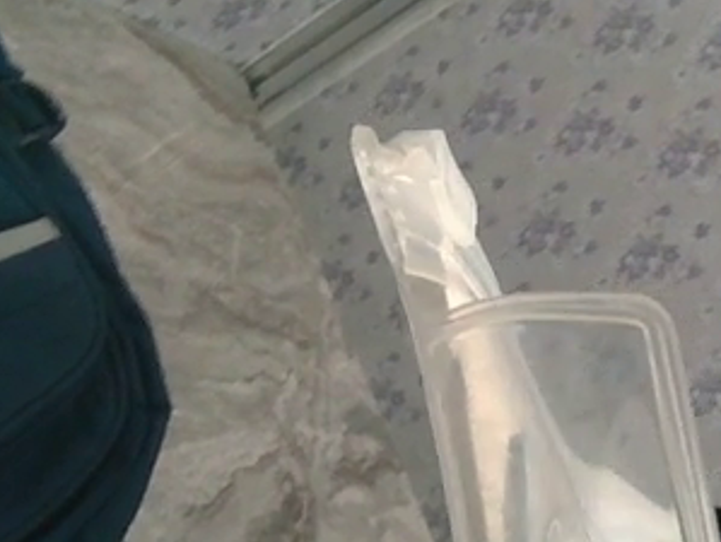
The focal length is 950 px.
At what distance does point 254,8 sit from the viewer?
2.638 ft

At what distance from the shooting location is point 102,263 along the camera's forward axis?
0.462 metres

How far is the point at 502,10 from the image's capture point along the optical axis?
2.610 feet

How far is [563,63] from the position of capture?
764 millimetres

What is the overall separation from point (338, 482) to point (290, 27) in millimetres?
413

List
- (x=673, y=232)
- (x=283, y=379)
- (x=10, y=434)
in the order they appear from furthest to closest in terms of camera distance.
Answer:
1. (x=673, y=232)
2. (x=283, y=379)
3. (x=10, y=434)

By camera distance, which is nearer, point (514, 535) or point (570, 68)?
point (514, 535)

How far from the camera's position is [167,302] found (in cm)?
58.9

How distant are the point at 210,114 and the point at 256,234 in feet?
0.349

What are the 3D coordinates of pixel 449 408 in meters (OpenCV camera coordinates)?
(0.007, 0.011, 0.075)

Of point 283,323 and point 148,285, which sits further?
point 283,323

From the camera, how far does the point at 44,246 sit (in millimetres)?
409

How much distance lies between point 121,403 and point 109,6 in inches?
15.35

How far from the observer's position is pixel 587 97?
2.466 feet

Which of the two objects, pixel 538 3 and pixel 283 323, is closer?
pixel 283 323

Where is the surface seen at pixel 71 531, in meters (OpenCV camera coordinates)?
(-0.103, 0.094, 0.357)

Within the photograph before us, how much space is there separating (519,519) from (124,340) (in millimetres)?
385

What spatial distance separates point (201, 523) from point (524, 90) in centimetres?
44.6

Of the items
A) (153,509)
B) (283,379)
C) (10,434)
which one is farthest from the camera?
(283,379)

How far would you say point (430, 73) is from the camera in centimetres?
82.5

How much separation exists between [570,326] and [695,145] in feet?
2.234

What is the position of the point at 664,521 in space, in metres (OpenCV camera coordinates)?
(0.025, 0.021, 0.075)

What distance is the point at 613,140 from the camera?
73.7 centimetres
